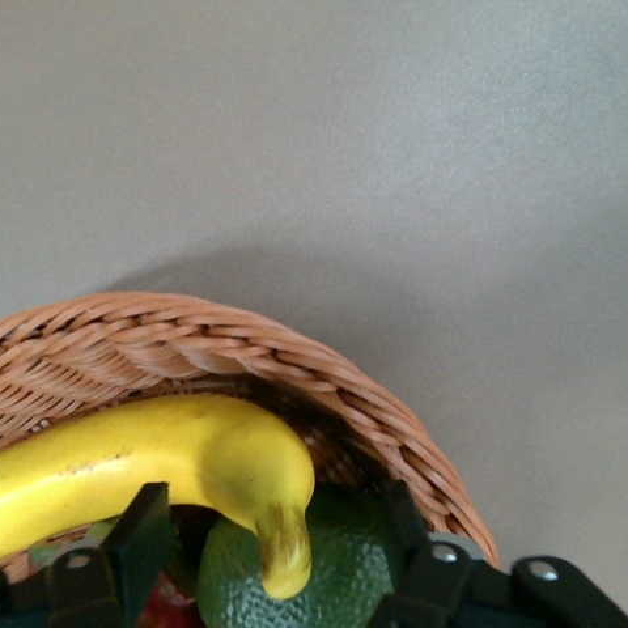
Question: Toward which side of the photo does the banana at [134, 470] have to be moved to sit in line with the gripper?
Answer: right

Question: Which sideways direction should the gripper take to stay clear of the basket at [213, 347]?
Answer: right

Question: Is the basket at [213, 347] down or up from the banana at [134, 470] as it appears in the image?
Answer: up

